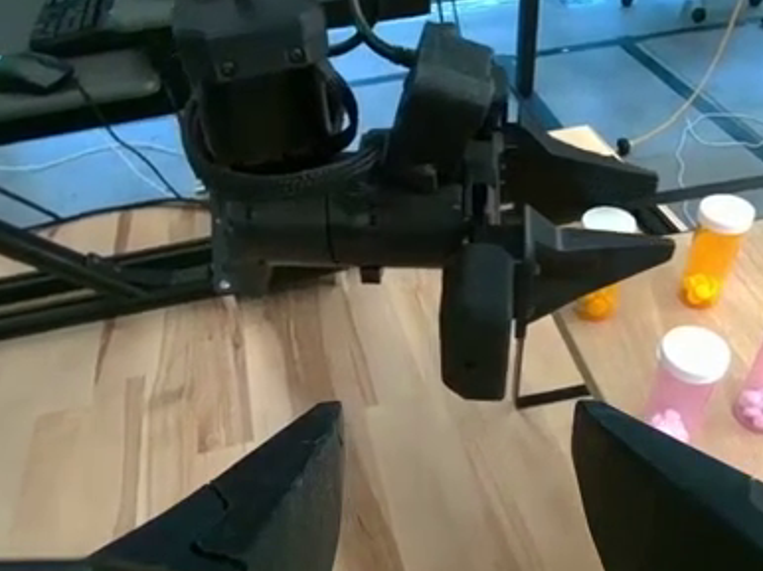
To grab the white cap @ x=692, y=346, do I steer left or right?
right

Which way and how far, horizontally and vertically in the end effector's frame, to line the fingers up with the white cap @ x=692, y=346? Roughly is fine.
11 centimetres to the right and 5 centimetres down

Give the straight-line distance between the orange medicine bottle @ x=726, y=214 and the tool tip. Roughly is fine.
around 27 centimetres

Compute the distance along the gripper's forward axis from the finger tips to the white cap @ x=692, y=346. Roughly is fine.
around 15 centimetres

